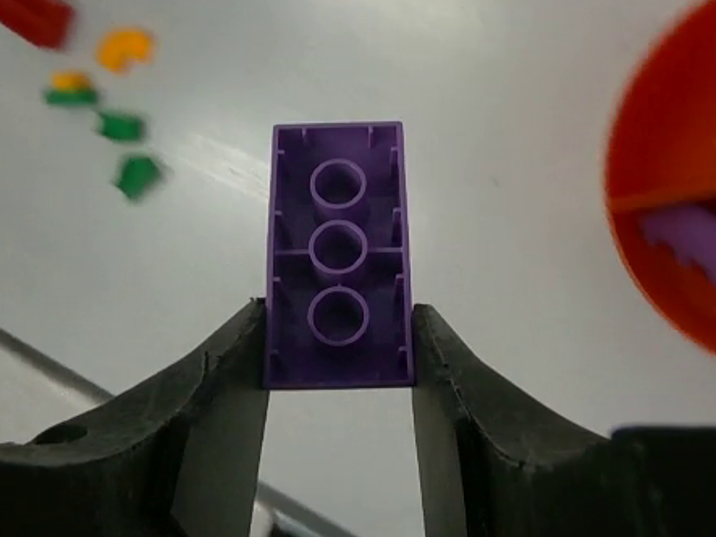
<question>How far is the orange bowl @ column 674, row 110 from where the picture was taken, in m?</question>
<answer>0.246 metres.</answer>
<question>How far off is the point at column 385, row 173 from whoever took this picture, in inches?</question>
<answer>6.1 inches.</answer>
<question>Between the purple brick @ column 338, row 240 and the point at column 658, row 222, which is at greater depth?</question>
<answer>The point at column 658, row 222.</answer>
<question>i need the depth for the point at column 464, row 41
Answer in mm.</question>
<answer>328 millimetres.</answer>
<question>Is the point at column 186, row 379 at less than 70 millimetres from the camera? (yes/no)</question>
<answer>No.</answer>
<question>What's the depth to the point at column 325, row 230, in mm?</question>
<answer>145 millimetres.</answer>
